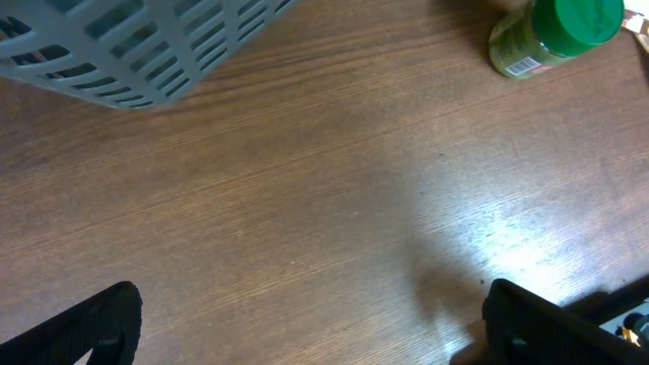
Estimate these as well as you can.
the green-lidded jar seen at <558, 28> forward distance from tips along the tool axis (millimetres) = 221
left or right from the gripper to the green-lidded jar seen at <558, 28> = right
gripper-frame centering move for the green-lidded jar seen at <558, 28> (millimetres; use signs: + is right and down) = [188, -68]
